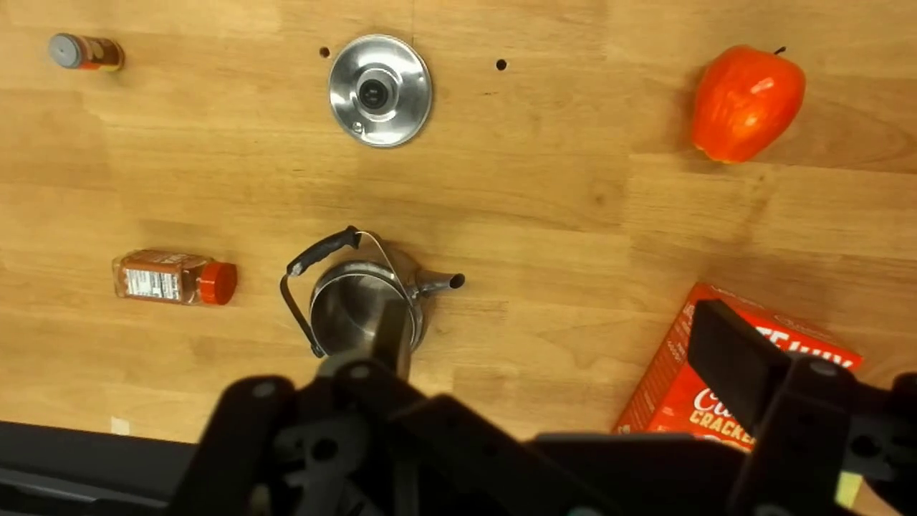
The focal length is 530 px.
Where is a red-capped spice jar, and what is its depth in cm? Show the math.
Position in the image: (163, 276)
Opposite edges: (171, 302), (176, 253)
Span in pixels = sqrt((176 - 171)**2 + (302 - 253)**2) = 49 px
Physical span ~ 5.0 cm
Depth = focal length * physical span / span in pixels = 530 * 5.0 / 49 = 54.1 cm
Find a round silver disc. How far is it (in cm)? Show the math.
Position in the image: (380, 87)
Opposite edges: (380, 34), (380, 146)
Span in pixels = 146 - 34 = 112 px
Physical span ~ 9.5 cm
Depth = focal length * physical span / span in pixels = 530 * 9.5 / 112 = 45.0 cm
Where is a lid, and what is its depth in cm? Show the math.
Position in the image: (218, 280)
Opposite edges: (217, 262), (217, 304)
Span in pixels = 304 - 262 = 42 px
Physical span ~ 4.2 cm
Depth = focal length * physical span / span in pixels = 530 * 4.2 / 42 = 53.0 cm
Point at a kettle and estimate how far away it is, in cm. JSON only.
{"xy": [374, 278], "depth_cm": 46.1}
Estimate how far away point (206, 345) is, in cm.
58.5
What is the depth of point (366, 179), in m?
0.51
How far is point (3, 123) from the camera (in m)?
0.53
